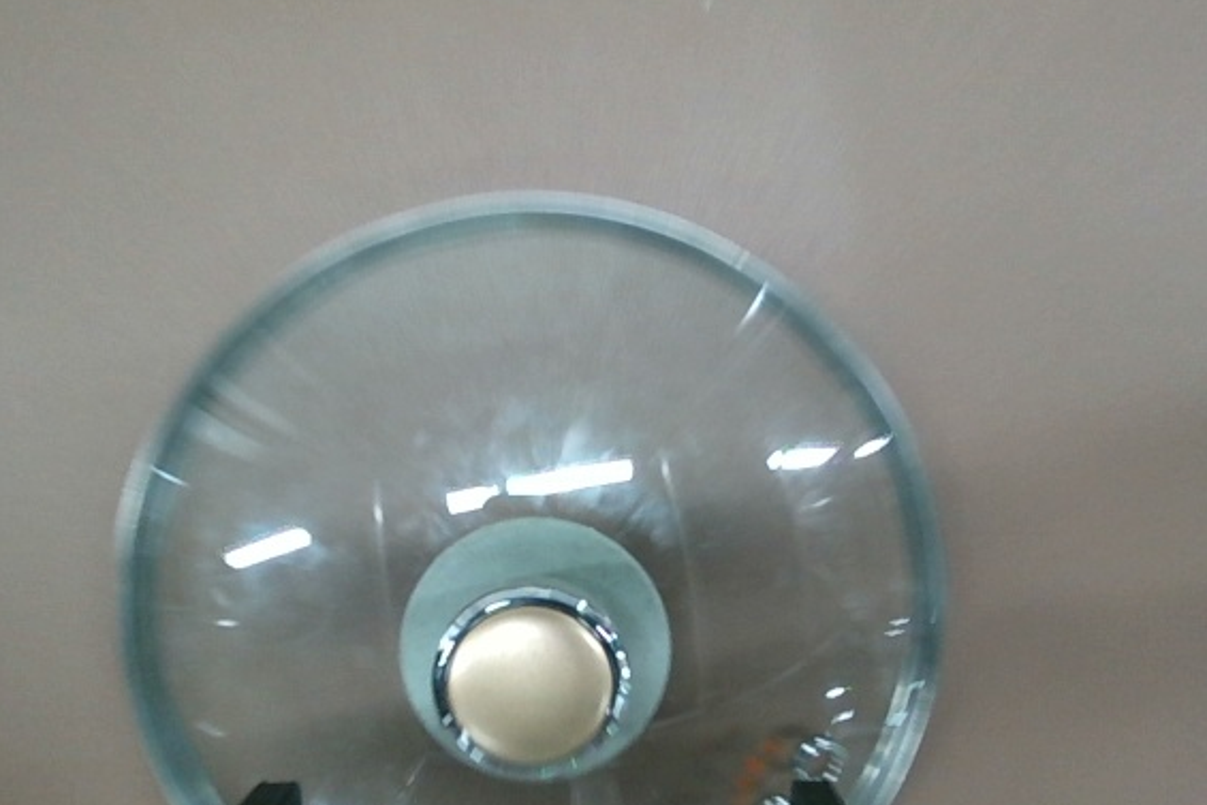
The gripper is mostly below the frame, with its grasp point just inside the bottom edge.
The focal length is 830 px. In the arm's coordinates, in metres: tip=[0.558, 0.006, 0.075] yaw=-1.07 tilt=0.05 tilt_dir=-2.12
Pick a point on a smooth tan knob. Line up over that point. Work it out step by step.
Smooth tan knob: at (530, 675)
Going straight down, the gripper lands at: (553, 746)
Error right in the image ≈ -0.005 m
Error up in the image ≈ 0.016 m
Image right, in the arm's axes = (cos(yaw), sin(yaw)) = (cos(-1.07), sin(-1.07)) = (0.480, -0.877)
Image up, in the arm's axes = (-sin(yaw), cos(yaw)) = (0.877, 0.480)
Move = error right * image right + error up * image up = -0.005 * (0.480, -0.877) + 0.016 * (0.877, 0.480) = (0.012, 0.012) m
Target = tip + move = (0.558, 0.006) + (0.012, 0.012) = (0.570, 0.018) m
Distance to move = sqrt(0.012^2 + 0.012^2) = 0.017 m
Already lined up (within 0.02 m)? 0.017 < 0.02, so yes
